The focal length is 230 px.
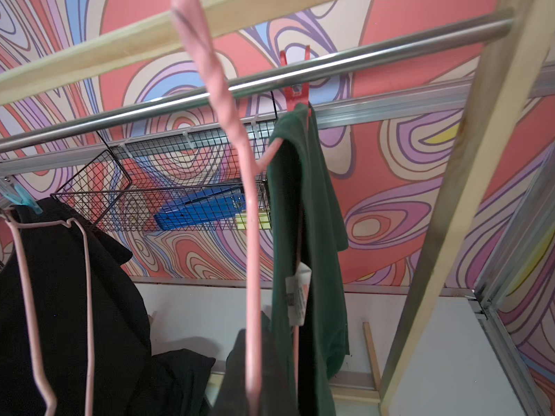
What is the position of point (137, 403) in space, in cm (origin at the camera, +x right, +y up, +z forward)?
(-26.6, -34.5, 41.8)

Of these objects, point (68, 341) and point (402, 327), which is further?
point (68, 341)

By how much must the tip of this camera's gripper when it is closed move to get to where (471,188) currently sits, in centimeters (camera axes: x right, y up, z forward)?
(11.9, 6.1, 4.9)

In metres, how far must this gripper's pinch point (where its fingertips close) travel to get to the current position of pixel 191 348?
0.615

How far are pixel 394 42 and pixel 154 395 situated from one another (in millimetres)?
613

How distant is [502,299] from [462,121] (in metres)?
0.619

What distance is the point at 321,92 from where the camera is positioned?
0.392m

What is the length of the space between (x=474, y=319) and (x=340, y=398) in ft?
1.109

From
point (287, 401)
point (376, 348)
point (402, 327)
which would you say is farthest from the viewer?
point (376, 348)

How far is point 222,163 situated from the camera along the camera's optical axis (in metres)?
0.507

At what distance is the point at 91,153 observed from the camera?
0.478 metres

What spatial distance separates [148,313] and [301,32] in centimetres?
77.6

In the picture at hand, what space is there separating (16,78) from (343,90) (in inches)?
15.17

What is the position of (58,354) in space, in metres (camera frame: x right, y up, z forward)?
(-0.345, -0.216, 0.336)

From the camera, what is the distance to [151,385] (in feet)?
1.490

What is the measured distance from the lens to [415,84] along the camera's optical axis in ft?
1.224

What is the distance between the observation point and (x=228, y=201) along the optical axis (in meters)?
0.354

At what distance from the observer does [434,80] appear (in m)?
0.366

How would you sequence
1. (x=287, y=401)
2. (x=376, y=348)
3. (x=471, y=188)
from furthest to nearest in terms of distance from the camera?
(x=376, y=348) → (x=471, y=188) → (x=287, y=401)

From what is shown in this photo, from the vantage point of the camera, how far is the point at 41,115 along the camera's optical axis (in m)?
0.483

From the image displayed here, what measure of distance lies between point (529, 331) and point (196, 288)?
2.559 ft

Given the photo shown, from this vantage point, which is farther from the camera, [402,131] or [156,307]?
[156,307]

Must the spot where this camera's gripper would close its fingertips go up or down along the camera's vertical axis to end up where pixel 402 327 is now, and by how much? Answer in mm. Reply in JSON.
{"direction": "down", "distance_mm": 76}

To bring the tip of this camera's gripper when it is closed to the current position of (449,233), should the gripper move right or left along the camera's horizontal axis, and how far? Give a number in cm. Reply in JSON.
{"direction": "right", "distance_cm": 12.3}

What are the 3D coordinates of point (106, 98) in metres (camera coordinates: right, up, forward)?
(-0.354, 0.211, 0.449)

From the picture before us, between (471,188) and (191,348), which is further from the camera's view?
(191,348)

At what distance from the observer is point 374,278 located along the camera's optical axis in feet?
2.116
